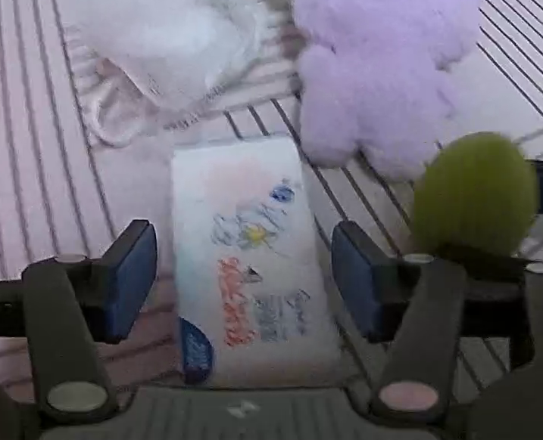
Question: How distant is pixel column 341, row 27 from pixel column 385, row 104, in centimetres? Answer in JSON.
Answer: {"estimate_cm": 3.4}

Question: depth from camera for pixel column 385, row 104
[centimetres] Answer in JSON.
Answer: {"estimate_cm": 19.2}

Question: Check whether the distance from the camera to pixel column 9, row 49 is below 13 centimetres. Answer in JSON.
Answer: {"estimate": false}

